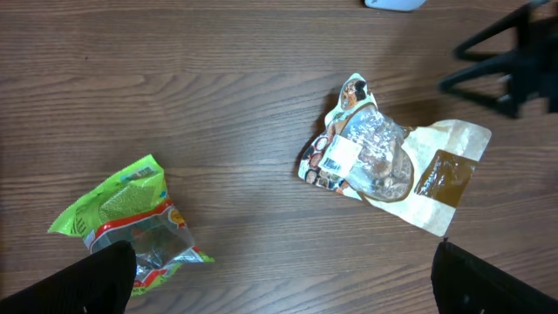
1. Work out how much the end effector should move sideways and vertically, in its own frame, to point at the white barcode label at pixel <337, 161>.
right 7.4 cm / down 9.3 cm
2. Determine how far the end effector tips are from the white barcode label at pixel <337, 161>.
28.3 cm
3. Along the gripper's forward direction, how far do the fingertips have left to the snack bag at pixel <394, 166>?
26.0 cm
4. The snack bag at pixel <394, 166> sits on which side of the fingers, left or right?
right
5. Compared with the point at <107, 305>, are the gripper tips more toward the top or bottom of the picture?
top
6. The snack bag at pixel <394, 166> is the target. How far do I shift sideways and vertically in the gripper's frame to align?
right 15.0 cm / down 10.2 cm
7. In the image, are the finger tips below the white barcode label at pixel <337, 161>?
yes
